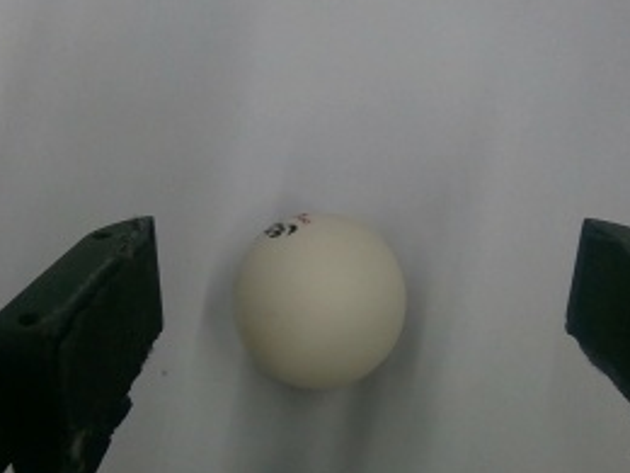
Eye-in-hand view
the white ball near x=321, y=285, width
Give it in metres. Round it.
About 0.04 metres.
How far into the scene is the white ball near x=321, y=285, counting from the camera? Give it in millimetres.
108 millimetres.
